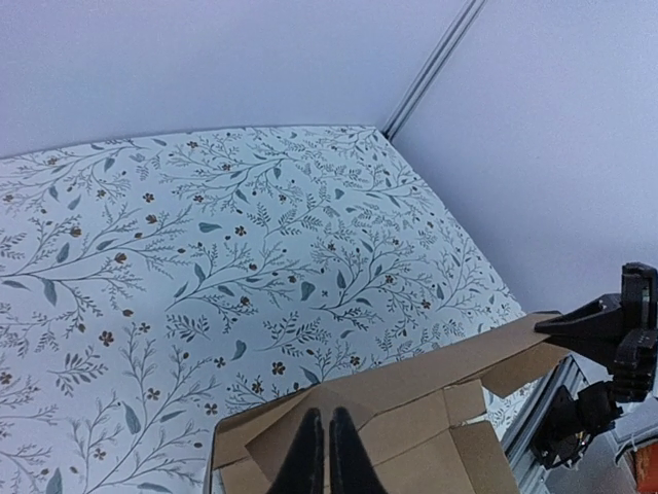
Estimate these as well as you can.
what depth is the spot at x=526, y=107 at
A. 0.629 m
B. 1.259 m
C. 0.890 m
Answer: A
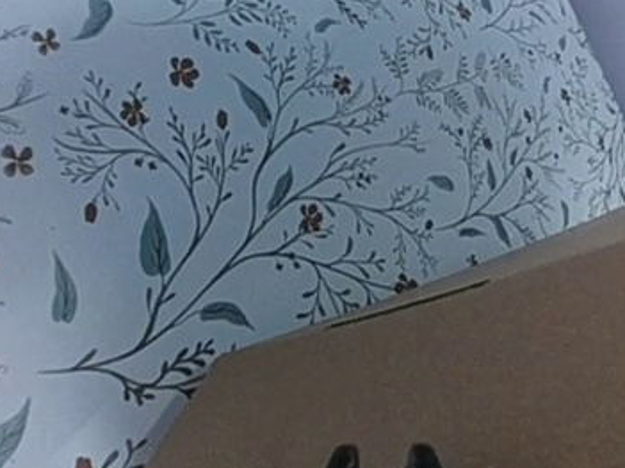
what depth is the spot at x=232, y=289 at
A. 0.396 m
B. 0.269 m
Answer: B
